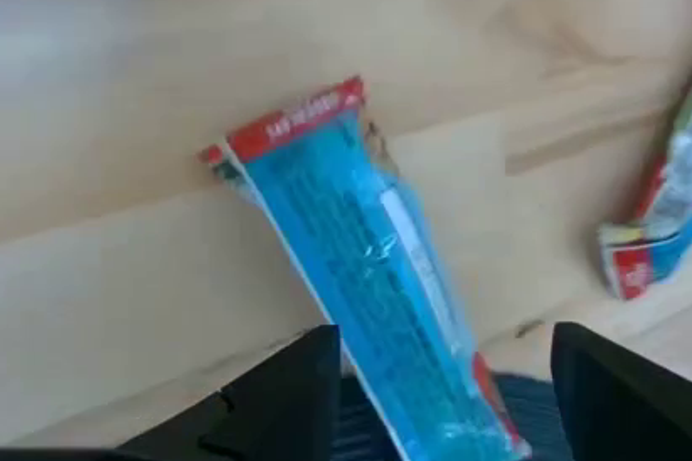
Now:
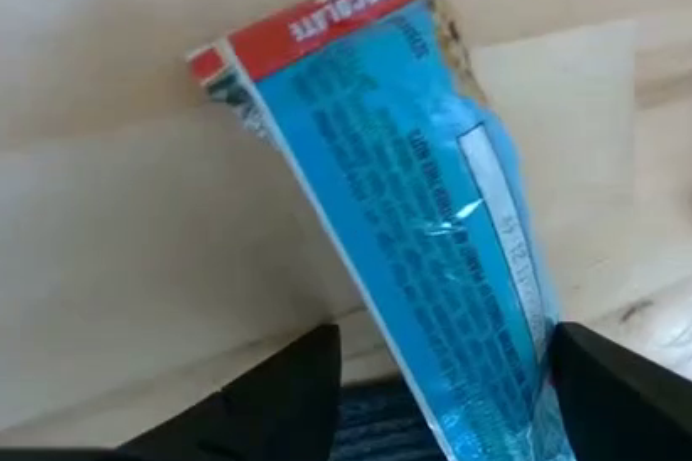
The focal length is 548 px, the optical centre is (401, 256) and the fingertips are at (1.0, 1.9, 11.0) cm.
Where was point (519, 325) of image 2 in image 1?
[430, 321]
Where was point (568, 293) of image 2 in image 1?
[474, 314]
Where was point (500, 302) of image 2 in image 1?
[415, 305]
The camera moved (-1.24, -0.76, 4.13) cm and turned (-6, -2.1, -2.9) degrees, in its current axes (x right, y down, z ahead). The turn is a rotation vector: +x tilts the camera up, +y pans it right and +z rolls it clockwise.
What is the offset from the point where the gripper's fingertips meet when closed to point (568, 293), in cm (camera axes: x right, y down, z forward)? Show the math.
Match in image 1: (474, 314)
Lens distortion: small
Corrected for the turn = (474, 314) rotated by (6, 2.1, 2.9) degrees = (492, 261)
Parallax in x = 492 − 568 = -76 px
Pixels from centre = 492 − 401 = 91 px
Depth = (focal length × move right − pixels from centre × move ahead) / parallax = (548 × (-1.24) − 91 × 4.13) / (-76) = (-679.52 − 375.83) / (-76) = -1055.35 / (-76) = 13.9 cm
Right of the camera = (x − centre x) × depth / focal length = (568 − 401) × 13.9 / 548 = 4.2 cm
Down from the camera = (y − centre y) × depth / focal length = (293 − 256) × 13.9 / 548 = 0.9 cm
From the fingertips = (right, down, depth) − fingertips = (4.2, 0.9, 13.9) − (1.0, 1.9, 11.0) = (3.2, -1.0, 2.9) cm
If I closed now, would that point be between the fingertips? no
